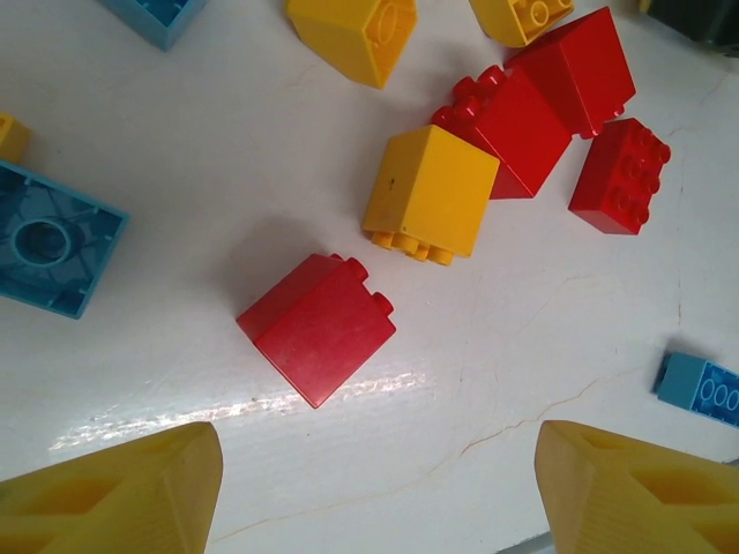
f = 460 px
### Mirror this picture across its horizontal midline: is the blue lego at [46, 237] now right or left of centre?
Left.

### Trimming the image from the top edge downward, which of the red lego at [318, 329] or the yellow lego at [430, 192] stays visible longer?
The red lego.

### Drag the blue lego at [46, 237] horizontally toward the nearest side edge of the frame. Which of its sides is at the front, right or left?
Left.

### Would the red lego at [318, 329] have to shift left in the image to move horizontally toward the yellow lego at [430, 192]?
No.

